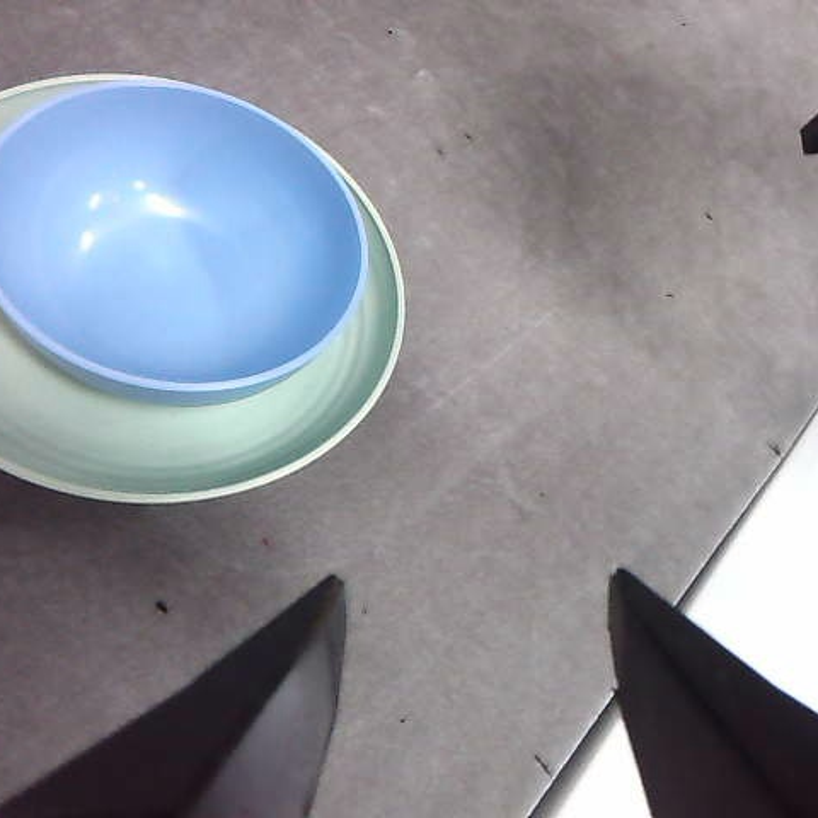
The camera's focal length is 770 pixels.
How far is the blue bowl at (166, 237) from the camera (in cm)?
32.2
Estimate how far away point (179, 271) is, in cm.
33.8
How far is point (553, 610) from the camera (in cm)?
34.1
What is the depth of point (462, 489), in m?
0.35
